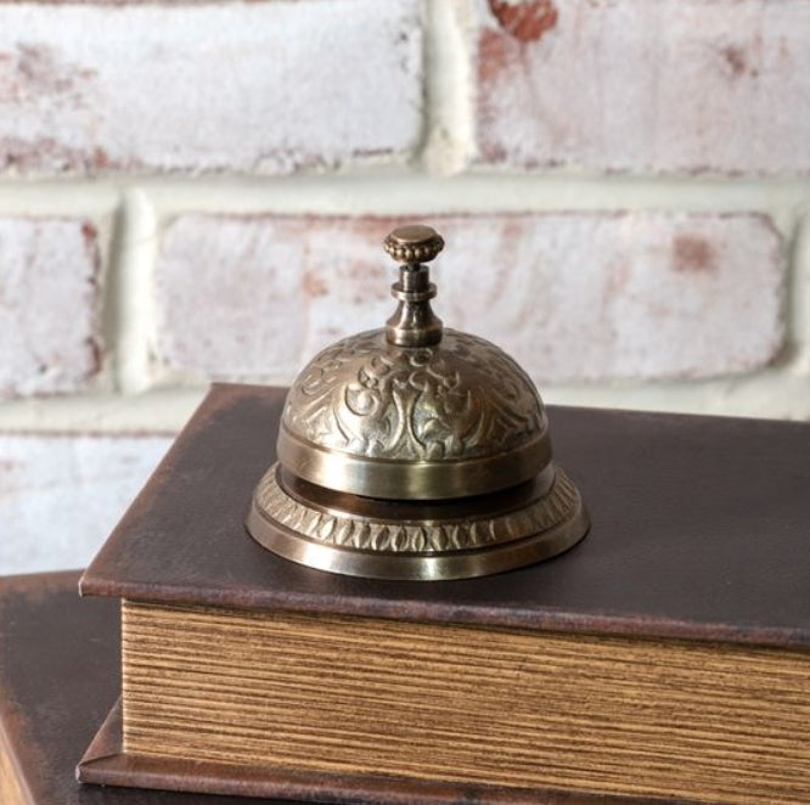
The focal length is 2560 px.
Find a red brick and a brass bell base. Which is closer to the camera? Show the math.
Red brick: at (482, 291), depth ~ 84.4 cm
Brass bell base: at (416, 528), depth ~ 63.6 cm
Depths: 63.6 < 84.4
Closer: brass bell base
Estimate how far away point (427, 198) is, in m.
0.83
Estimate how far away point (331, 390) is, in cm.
65.2
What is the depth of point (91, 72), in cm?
82.1
